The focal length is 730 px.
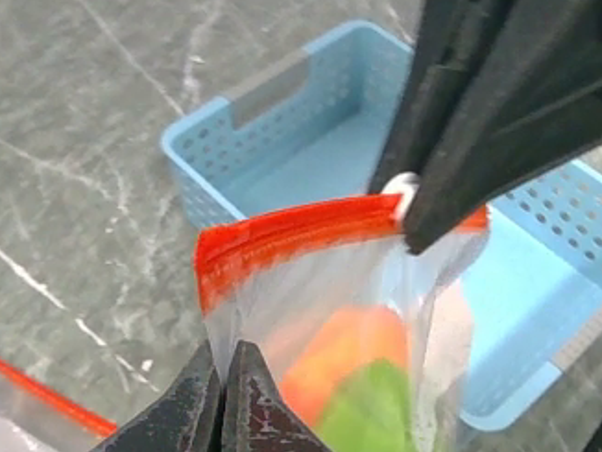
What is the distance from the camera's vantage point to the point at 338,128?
2.066 feet

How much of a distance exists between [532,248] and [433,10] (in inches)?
15.78

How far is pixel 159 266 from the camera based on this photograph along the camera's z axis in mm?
534

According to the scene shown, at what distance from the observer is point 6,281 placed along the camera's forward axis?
517 mm

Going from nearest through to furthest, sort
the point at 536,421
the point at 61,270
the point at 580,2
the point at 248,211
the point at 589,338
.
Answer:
the point at 580,2
the point at 589,338
the point at 536,421
the point at 61,270
the point at 248,211

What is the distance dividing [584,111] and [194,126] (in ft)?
1.109

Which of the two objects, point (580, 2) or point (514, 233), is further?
point (514, 233)

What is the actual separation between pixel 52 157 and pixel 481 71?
476mm

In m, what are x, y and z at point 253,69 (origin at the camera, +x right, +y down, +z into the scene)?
(-0.044, -0.144, 0.674)

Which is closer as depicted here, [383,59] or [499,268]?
[499,268]

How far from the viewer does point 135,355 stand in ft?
1.599

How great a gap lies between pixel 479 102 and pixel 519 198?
0.389m

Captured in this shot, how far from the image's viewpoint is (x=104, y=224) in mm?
554

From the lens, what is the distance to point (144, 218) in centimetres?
56.0

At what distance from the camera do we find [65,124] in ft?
2.022

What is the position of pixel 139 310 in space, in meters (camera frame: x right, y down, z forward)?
(-0.116, 0.061, 0.509)

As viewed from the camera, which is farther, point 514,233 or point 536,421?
point 514,233

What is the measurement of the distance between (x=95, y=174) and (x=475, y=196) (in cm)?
43.6

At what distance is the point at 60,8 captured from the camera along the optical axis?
712mm

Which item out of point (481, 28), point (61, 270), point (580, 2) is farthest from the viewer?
point (61, 270)

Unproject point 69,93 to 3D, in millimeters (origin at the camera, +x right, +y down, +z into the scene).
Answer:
(-207, -118, 640)

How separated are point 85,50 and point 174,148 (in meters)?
0.233

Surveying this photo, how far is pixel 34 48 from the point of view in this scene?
26.53 inches
